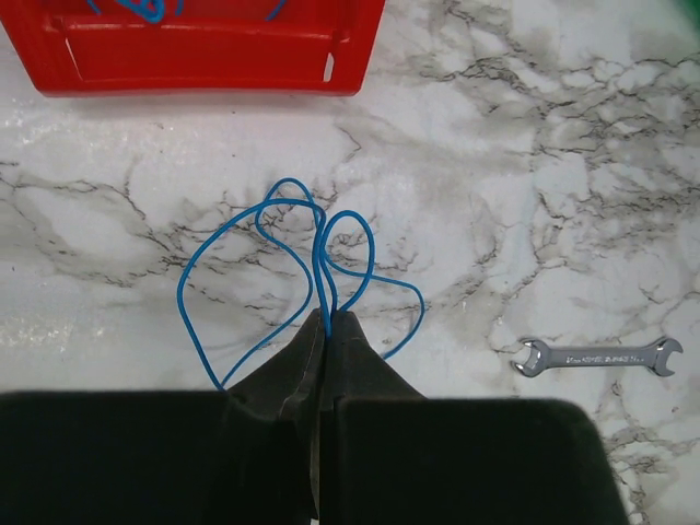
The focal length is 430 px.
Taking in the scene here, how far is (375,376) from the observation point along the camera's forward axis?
8.6cm

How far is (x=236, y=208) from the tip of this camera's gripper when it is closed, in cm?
8.5

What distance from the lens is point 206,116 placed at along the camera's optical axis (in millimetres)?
191

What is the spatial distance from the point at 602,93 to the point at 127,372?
30.8 centimetres

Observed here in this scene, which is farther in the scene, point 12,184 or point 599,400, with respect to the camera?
point 599,400

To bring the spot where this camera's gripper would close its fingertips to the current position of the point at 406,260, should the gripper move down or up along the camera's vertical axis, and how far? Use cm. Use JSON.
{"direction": "up", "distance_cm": 2.2}

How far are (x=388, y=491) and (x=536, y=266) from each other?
0.260m

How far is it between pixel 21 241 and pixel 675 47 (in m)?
0.384

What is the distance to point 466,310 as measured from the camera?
0.251m

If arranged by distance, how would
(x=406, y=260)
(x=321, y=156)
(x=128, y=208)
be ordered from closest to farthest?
(x=128, y=208) → (x=321, y=156) → (x=406, y=260)

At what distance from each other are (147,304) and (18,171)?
7.3cm

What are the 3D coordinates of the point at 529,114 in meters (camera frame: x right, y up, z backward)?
(0.103, 0.089, -0.246)

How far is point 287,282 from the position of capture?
21.4 centimetres

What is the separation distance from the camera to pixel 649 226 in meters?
0.291

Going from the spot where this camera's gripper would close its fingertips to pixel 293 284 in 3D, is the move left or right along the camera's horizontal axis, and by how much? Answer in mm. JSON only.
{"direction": "left", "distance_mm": 23}

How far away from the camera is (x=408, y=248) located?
0.233 m

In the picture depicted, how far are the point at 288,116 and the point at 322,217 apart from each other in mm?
50

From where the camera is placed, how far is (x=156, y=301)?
19.5cm

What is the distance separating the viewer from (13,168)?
6.71 inches

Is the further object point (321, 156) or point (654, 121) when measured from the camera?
point (654, 121)

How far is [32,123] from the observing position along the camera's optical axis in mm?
170

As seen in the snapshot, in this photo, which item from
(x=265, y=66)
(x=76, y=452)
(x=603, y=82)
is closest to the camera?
(x=76, y=452)

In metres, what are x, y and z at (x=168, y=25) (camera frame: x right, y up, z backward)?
(-0.061, 0.080, -0.140)

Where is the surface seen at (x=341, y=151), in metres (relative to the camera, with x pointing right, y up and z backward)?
(-0.006, 0.058, -0.214)

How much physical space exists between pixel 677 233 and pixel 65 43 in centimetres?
36.5

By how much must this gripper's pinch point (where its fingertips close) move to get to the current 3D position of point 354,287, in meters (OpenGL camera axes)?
(0.007, 0.009, -0.077)

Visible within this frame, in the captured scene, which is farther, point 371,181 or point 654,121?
point 654,121
